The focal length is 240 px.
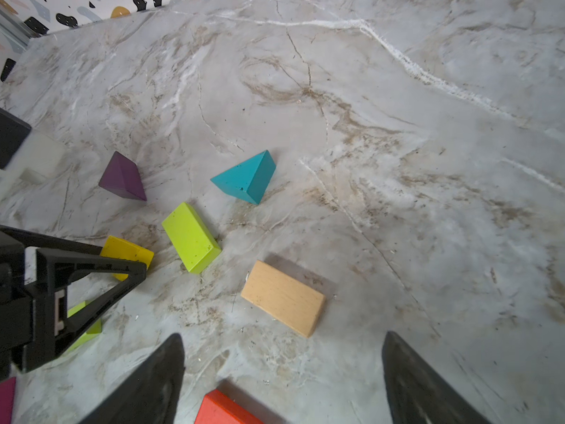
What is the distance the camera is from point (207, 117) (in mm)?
283

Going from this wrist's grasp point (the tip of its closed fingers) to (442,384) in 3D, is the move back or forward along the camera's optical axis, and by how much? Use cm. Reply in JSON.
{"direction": "back", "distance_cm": 2.7}

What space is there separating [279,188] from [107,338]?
205 millimetres

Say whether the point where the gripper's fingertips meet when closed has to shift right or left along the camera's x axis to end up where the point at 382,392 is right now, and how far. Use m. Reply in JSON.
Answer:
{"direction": "right", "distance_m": 0.063}

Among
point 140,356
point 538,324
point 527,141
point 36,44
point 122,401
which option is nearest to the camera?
point 122,401

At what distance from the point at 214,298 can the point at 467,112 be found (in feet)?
0.85

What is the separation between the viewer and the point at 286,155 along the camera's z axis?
0.23m

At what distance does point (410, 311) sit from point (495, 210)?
92mm

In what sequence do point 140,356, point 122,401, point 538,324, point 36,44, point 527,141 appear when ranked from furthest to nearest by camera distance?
1. point 36,44
2. point 140,356
3. point 527,141
4. point 538,324
5. point 122,401

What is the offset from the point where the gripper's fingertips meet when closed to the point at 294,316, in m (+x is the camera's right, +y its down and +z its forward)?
(0.007, 0.019, 0.073)

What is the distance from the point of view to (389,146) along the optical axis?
20.7cm

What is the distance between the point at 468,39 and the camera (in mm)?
220

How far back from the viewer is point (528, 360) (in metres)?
0.14

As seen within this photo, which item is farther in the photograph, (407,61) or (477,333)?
(407,61)

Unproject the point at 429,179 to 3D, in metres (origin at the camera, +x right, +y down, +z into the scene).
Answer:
(0.117, -0.024, 0.188)

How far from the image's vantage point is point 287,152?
0.23m

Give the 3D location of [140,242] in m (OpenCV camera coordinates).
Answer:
(-0.148, 0.030, 0.248)

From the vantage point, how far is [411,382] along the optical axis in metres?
0.07

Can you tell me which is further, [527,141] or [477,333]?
[527,141]

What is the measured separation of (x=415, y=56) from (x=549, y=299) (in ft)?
0.70

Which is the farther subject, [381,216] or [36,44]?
[36,44]

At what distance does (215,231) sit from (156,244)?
66 millimetres

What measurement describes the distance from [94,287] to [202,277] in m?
0.12

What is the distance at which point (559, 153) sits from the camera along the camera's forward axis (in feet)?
0.55

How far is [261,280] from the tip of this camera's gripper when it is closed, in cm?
9.0

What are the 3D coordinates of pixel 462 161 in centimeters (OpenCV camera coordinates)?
(14.2, -3.7, 18.5)

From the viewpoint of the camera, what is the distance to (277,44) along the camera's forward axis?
29.1 centimetres
